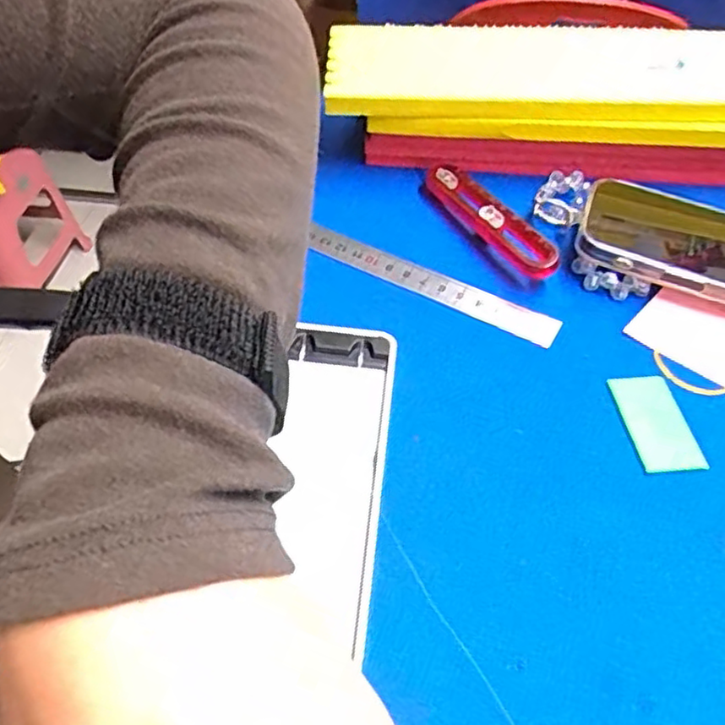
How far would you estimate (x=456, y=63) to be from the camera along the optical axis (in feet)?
1.412

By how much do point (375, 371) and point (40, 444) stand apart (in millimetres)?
155

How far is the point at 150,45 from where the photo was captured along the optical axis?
0.730ft

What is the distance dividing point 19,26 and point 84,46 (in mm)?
21

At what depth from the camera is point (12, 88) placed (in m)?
0.210

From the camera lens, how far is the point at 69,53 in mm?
217

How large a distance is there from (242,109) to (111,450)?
12.2cm

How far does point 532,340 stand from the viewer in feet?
1.029

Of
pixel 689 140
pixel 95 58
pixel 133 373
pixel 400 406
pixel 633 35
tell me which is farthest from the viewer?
pixel 633 35

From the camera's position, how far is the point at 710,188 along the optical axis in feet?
1.314

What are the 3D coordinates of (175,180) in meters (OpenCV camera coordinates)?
(-0.057, -0.056, 0.199)

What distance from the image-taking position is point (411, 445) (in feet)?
0.882

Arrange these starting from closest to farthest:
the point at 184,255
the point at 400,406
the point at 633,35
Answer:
the point at 184,255 → the point at 400,406 → the point at 633,35

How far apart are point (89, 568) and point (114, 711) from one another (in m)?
0.029

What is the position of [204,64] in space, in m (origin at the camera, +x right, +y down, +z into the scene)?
(-0.053, -0.099, 0.218)

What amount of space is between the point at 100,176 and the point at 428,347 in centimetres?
137.8

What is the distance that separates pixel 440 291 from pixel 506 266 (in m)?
0.043

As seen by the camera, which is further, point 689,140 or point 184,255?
point 689,140

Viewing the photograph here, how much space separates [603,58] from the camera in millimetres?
418

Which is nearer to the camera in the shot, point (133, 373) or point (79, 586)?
point (79, 586)

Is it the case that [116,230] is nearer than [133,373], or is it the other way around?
[133,373]

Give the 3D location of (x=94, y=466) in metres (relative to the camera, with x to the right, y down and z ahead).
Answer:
(-0.062, 0.024, 0.151)

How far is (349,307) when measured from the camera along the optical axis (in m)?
0.332
